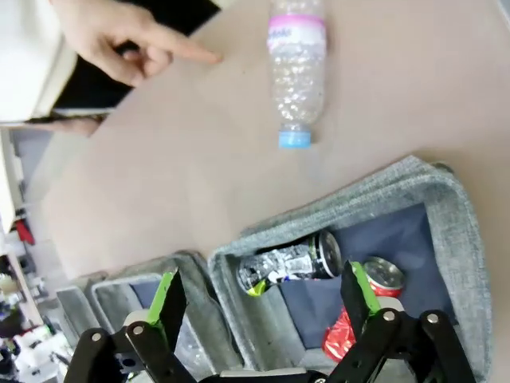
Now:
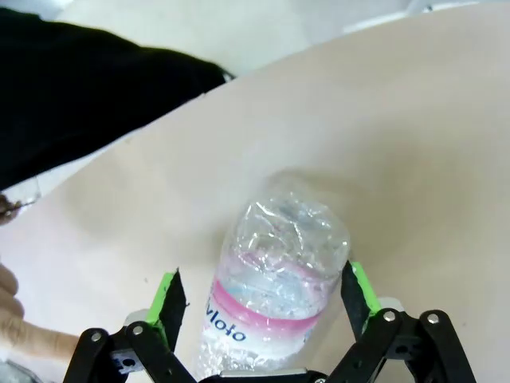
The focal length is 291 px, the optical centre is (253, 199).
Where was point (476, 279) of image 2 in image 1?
[429, 32]
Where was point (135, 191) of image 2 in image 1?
[243, 24]
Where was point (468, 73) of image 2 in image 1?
out of view
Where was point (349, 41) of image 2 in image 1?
out of view
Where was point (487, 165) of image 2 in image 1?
out of view
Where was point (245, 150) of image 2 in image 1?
out of view
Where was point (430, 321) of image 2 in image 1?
on the gripper
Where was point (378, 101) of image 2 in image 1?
out of view
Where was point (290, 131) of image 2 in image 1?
out of view
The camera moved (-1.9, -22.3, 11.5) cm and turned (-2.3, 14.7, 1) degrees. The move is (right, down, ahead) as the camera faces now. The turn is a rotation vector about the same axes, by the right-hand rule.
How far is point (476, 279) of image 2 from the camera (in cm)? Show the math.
Match in image 1: (429, 32)
Lens distortion: too large to triangulate
Depth ≈ 13.0 cm
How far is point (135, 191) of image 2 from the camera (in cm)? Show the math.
Match in image 1: (243, 24)
Lens distortion: too large to triangulate
Depth ≈ 17.8 cm
